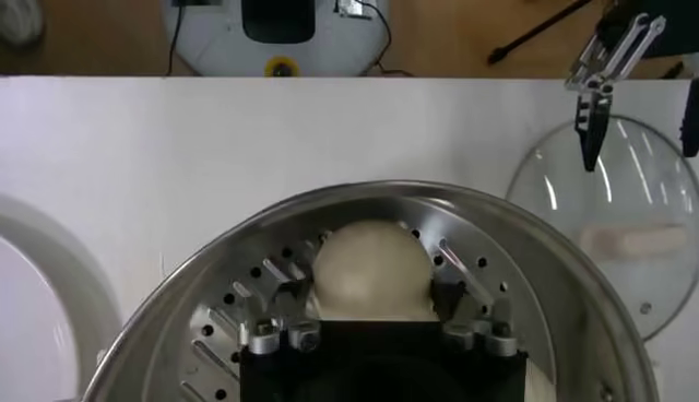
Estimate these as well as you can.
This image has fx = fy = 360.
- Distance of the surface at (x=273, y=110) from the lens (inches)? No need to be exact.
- 14 in
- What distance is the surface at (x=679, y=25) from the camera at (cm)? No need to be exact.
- 25 cm
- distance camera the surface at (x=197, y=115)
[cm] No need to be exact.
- 35 cm
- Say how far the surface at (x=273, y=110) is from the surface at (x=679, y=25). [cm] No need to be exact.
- 33 cm
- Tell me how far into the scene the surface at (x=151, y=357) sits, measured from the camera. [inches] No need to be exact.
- 7 in
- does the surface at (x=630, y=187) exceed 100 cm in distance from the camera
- no
